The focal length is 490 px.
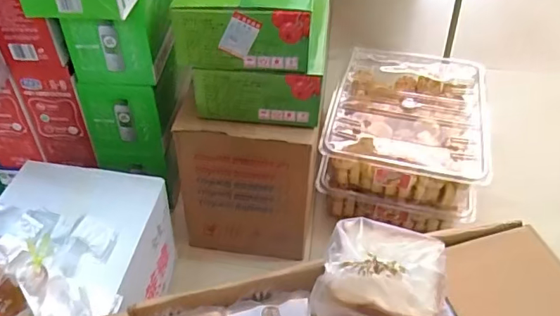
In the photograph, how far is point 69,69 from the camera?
0.871 m

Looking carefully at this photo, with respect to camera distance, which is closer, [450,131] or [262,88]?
[262,88]

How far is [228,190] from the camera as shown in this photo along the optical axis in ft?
2.965

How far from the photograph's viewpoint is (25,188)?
33.73 inches

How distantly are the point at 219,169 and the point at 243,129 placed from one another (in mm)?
99

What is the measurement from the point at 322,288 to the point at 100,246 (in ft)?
1.250

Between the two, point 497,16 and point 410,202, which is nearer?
point 410,202

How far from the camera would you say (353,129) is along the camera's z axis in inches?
39.59

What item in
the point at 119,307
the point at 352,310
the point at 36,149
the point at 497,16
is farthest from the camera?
the point at 497,16

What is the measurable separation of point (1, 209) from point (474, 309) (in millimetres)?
761

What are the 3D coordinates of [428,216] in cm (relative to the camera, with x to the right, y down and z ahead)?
(29.5, 11.5, 102.2)

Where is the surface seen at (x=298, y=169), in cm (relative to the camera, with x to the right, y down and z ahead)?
(3.0, 2.0, 83.8)

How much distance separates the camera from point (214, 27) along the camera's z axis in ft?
2.330

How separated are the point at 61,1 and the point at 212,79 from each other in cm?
25.8

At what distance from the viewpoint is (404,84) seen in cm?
116.7

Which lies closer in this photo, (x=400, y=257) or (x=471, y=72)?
(x=400, y=257)

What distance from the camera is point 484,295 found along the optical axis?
73.7 centimetres

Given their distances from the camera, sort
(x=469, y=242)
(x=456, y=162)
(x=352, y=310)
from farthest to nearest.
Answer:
(x=456, y=162) → (x=469, y=242) → (x=352, y=310)

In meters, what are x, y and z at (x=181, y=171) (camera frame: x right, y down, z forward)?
(-0.180, 0.024, 0.892)

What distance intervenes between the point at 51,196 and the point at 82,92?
20.3 cm

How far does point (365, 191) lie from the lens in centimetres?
102.8

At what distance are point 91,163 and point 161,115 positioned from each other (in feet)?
0.660

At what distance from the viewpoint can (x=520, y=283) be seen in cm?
72.6
